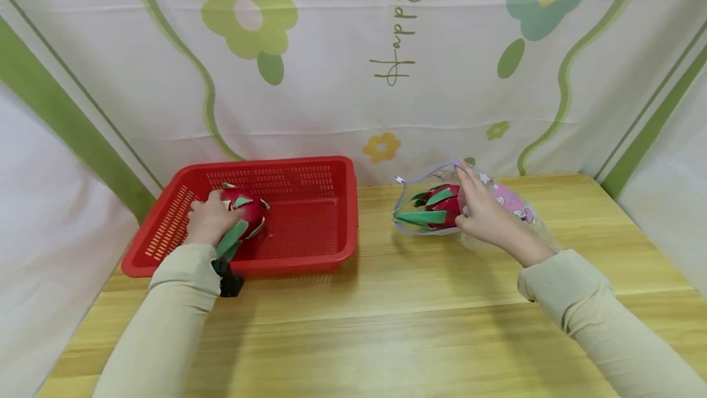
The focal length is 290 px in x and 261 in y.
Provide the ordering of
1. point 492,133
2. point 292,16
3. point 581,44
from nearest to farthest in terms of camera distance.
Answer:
point 292,16, point 581,44, point 492,133

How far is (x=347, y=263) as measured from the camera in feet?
1.78

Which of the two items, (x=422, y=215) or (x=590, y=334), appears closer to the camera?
(x=590, y=334)

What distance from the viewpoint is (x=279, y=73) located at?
1.523ft

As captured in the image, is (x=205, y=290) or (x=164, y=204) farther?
(x=164, y=204)

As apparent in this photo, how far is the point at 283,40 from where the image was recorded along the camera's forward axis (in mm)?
425

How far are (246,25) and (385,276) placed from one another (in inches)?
18.38

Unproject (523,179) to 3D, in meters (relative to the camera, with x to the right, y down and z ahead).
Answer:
(0.391, -0.049, 0.651)

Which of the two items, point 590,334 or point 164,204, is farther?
point 164,204

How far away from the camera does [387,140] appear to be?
1.923ft

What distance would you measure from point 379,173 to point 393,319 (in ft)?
1.08

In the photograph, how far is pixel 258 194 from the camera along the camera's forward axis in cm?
66.6

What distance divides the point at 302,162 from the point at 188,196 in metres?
0.23

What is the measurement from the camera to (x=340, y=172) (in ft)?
1.98

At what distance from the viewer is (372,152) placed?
603 millimetres

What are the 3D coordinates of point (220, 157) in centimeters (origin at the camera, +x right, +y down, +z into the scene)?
(-26.4, -9.1, 60.4)

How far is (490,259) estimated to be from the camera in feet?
1.70

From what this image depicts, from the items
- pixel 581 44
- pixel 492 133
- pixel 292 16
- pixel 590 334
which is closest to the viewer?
pixel 590 334

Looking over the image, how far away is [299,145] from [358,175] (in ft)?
0.53

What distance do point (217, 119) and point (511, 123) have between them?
0.55 meters

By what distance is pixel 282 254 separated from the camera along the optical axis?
552mm

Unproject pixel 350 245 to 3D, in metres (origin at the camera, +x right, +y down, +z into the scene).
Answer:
(-0.003, 0.078, 0.441)

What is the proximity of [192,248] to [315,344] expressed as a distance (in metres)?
0.24
